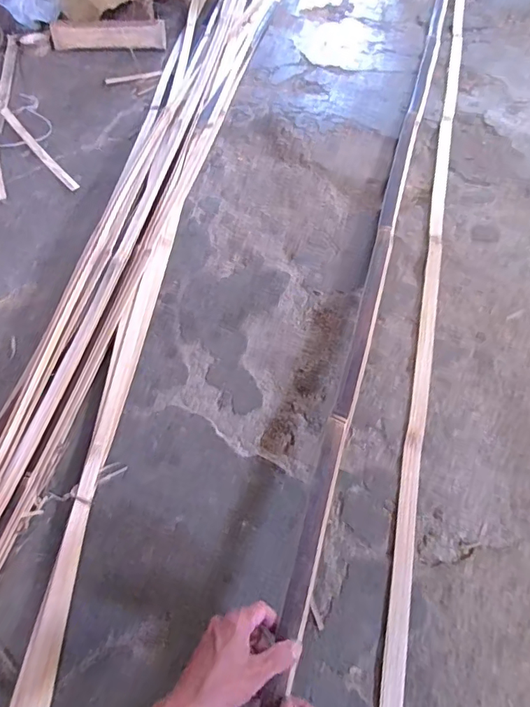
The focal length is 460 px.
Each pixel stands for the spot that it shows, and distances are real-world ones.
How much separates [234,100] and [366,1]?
2.326ft

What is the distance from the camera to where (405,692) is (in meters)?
0.549

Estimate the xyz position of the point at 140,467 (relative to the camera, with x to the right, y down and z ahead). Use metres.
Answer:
(-0.177, 0.159, 0.664)

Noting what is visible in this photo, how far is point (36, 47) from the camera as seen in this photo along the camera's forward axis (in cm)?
120.9

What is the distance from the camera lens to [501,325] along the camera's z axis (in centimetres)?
80.9

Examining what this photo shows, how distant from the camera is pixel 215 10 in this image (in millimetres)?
1337

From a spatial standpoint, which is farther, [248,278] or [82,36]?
[82,36]

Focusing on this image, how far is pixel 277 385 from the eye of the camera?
0.746 meters

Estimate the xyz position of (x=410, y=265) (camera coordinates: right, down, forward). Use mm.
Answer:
(271, -166, 868)

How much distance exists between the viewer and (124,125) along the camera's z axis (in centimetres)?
105.6

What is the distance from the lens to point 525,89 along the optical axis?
3.784 ft

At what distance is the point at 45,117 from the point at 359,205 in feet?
2.617

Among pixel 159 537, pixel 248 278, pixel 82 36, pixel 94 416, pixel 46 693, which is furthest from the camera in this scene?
pixel 82 36

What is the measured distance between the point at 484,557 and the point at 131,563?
17.71 inches

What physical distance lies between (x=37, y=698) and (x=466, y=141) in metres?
1.232

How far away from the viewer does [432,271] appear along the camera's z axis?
0.866 metres

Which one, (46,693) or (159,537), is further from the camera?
(159,537)

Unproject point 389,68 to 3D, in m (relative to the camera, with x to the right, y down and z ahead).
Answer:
(0.335, -0.770, 1.215)

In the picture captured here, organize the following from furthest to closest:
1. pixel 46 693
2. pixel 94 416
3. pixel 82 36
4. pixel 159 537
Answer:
pixel 82 36, pixel 94 416, pixel 159 537, pixel 46 693

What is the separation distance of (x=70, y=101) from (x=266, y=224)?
2.136 ft

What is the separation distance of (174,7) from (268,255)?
1000mm

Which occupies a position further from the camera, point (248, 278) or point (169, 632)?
point (248, 278)

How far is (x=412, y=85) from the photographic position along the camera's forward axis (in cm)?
117.1
